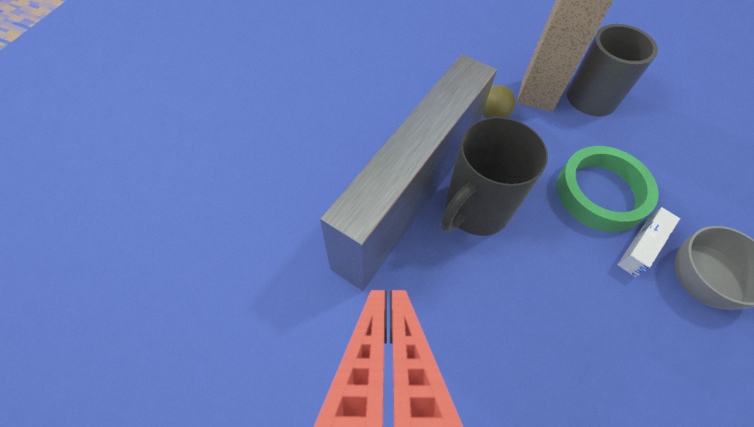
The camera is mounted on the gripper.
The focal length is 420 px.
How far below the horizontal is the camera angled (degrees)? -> 60
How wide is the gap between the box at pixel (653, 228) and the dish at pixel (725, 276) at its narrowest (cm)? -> 1.5
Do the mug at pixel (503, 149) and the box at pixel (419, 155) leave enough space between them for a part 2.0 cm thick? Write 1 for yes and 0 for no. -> 0
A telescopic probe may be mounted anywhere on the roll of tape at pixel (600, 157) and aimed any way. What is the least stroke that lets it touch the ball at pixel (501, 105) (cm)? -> 8.6
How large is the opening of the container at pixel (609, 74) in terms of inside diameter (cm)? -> 5.9
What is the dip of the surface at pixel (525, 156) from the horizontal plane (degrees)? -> 89
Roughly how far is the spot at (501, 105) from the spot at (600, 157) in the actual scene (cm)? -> 12.7
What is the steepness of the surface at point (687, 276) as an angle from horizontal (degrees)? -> 83
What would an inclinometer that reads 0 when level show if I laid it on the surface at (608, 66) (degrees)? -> 89
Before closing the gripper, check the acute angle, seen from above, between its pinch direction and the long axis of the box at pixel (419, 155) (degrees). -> 57
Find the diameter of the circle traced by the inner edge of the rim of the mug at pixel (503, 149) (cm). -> 7.4
